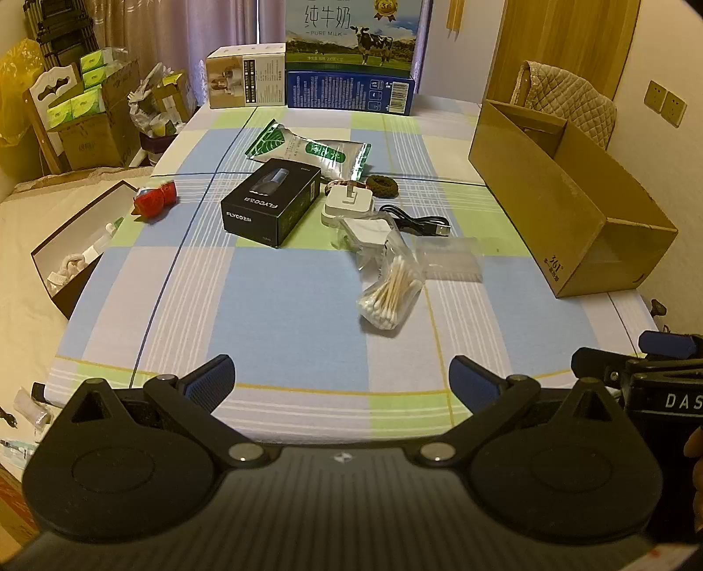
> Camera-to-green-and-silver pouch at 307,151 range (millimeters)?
Approximately 467 millimeters.
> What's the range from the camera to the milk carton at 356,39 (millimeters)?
Approximately 540 millimeters.
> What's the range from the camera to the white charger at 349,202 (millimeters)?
Approximately 396 millimeters.
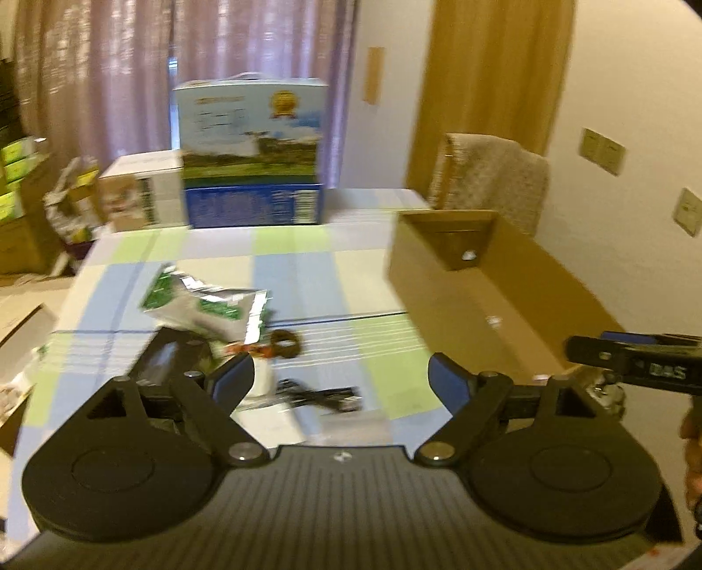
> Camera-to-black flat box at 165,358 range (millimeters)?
Approximately 331 millimeters.
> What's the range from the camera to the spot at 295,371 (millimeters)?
Approximately 396 millimeters.
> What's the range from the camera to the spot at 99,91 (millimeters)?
Approximately 1069 millimeters.
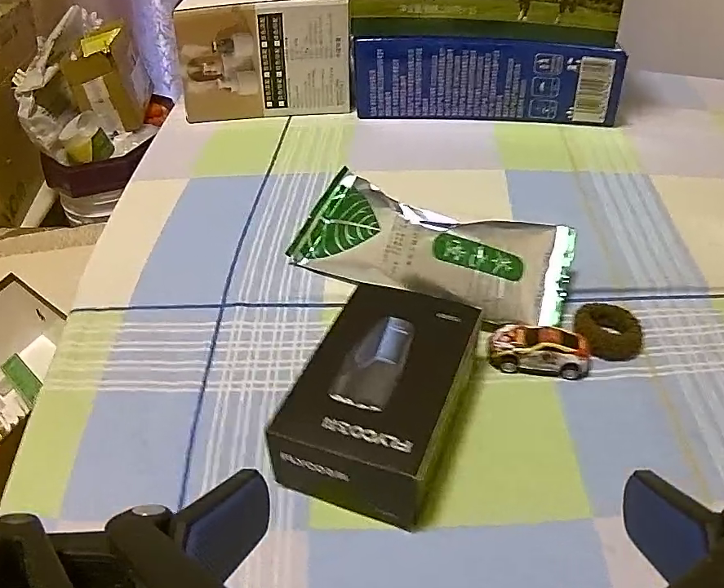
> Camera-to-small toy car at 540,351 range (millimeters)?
Approximately 356 millimeters.
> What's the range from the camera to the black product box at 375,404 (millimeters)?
Approximately 296 millimeters.
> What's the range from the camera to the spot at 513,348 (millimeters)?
Approximately 360 millimeters.
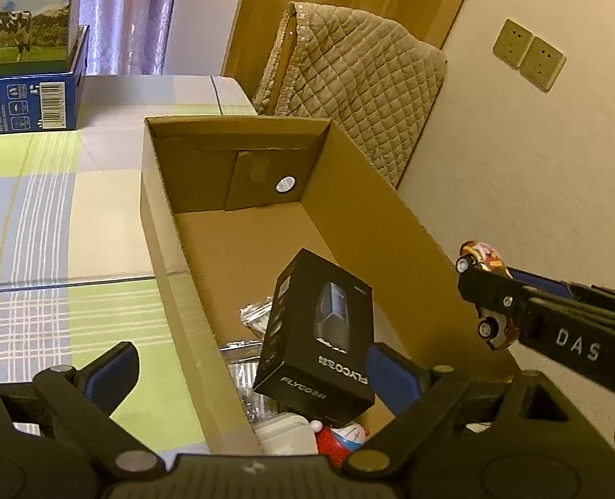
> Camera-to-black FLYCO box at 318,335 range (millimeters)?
Approximately 284 millimeters.
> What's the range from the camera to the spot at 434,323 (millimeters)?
Approximately 344 millimeters.
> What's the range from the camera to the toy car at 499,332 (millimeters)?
Approximately 195 millimeters.
